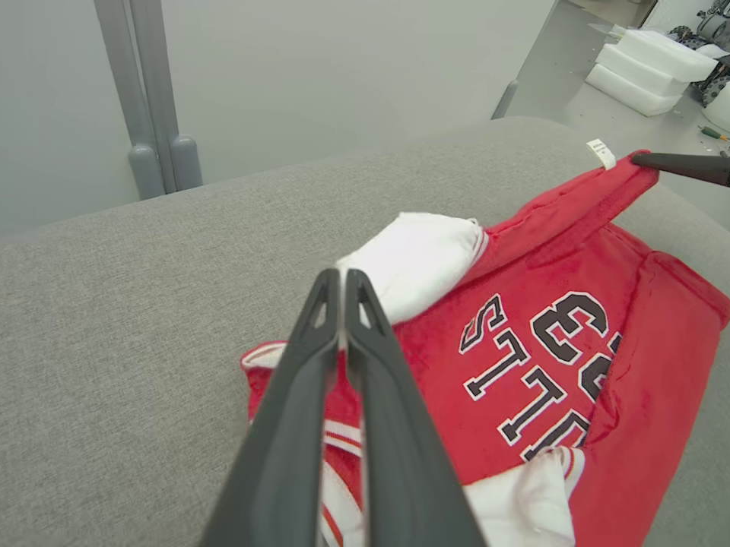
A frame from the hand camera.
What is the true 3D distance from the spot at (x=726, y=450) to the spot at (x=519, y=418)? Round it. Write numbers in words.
nineteen centimetres
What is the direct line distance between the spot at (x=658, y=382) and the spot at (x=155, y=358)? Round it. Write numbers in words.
thirty-six centimetres
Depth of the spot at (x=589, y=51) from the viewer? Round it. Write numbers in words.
two hundred fifty-three centimetres
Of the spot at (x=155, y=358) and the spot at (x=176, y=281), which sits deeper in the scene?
the spot at (x=176, y=281)
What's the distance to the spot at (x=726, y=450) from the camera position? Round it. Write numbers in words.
thirty centimetres
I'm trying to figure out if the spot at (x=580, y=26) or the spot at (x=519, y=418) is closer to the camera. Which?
the spot at (x=519, y=418)
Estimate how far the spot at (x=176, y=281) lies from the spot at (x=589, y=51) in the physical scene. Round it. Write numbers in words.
three hundred nineteen centimetres
